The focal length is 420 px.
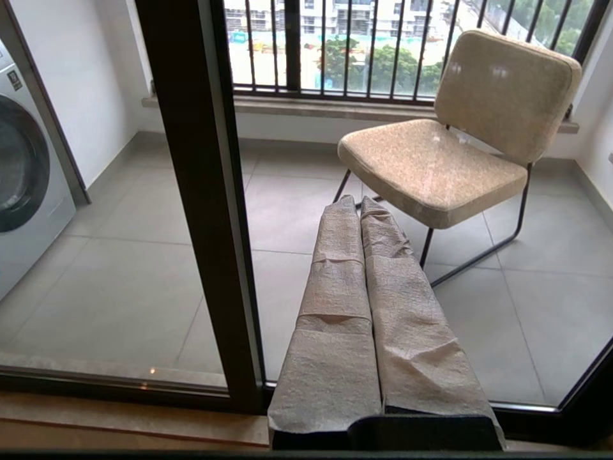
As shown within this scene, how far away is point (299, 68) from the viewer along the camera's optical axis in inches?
81.01

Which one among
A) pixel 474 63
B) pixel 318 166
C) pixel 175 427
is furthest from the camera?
pixel 318 166

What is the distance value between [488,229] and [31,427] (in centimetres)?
170.7

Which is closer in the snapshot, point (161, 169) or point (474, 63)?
point (474, 63)

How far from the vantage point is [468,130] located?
1636 mm

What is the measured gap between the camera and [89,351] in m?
1.38

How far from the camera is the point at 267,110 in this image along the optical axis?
6.839 feet

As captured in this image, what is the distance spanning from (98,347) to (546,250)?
1678 millimetres

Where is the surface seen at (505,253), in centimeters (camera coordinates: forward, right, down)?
(159.6, 78.1, 9.7)

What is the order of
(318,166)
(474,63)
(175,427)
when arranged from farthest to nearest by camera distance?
(318,166) → (474,63) → (175,427)

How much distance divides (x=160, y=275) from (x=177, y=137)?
106.4cm

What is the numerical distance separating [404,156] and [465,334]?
2.149ft

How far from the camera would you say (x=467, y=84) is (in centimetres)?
159.8

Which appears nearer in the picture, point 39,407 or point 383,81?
point 39,407

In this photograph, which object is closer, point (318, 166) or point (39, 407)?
point (39, 407)

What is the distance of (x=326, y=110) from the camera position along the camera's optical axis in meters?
2.04

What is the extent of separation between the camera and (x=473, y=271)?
1543 millimetres

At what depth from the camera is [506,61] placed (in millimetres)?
1439

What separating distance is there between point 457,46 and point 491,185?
1.989ft

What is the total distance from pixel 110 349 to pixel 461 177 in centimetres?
131.1

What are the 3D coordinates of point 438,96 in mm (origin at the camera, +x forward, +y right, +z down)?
(1715, 548, -549)

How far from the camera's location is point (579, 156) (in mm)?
1978

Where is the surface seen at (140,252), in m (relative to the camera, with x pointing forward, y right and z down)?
(1.690, -0.666, 0.095)
